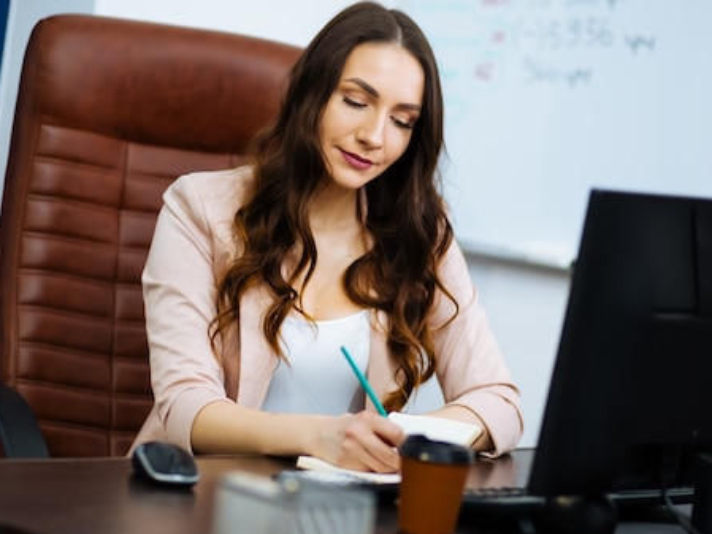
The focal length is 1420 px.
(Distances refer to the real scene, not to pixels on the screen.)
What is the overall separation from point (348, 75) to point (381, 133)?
11 cm

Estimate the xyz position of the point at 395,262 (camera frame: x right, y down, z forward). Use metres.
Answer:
(0.06, -0.01, 2.15)

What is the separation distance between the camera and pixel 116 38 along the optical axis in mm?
2237

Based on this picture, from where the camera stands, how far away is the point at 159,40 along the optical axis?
7.45ft

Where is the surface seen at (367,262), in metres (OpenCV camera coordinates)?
(0.02, -0.01, 2.11)

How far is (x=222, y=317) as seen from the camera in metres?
1.98

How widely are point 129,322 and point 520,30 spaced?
1275 millimetres

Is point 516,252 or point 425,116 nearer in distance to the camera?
point 425,116

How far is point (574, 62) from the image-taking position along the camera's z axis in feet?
9.85

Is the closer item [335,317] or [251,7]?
[335,317]

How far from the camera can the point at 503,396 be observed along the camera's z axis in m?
2.05

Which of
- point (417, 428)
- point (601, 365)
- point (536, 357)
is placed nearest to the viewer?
point (601, 365)

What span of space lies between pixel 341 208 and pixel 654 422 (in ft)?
2.76

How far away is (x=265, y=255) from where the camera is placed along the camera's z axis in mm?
2026

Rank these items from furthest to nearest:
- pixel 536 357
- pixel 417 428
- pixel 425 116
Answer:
pixel 536 357
pixel 425 116
pixel 417 428

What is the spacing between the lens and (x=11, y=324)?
7.18ft

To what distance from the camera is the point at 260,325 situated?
6.56 feet

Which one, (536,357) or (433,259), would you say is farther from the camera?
(536,357)

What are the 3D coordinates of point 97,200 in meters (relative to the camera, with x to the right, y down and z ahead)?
(-0.42, -0.11, 2.28)

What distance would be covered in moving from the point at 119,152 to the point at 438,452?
1.09 m

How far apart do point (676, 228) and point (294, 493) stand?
0.51 metres

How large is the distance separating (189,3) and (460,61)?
2.13 feet

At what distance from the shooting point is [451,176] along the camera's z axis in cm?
327
